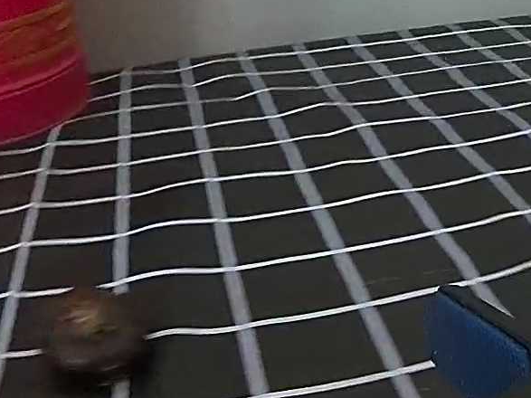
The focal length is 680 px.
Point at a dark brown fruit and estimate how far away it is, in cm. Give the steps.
Location: (98, 337)
Edges: (52, 323), (144, 352)
Apparent size = sqrt((144 - 52)^2 + (352 - 323)^2) = 96 px
Physical size ≈ 3.2 cm
Distance = focal length * physical size / apparent size = 680 * 3.2 / 96 = 22.7 cm
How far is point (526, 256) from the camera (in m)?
0.25
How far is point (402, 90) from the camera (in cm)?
43.3
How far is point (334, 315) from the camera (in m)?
0.24
